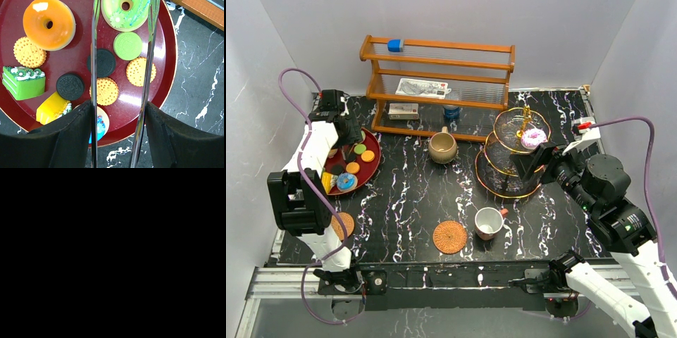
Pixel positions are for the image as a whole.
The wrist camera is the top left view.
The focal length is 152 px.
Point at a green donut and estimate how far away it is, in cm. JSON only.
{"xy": [125, 12], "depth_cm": 19.4}
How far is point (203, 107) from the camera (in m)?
0.275
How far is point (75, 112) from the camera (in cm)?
10.8
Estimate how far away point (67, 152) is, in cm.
7.8
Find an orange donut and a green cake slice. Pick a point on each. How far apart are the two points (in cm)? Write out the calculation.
Orange donut: pixel (48, 23), depth ≈ 21.8 cm
Green cake slice: pixel (24, 82), depth ≈ 21.2 cm
Gap across the image ≈ 9.1 cm
Depth gap = 21.8 − 21.2 = 0.6 cm
Distance = √(gap across the image² + depth gap²) = √(9.1² + 0.6²) = 9.1 cm
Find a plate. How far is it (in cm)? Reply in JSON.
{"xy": [171, 70], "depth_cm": 23.5}
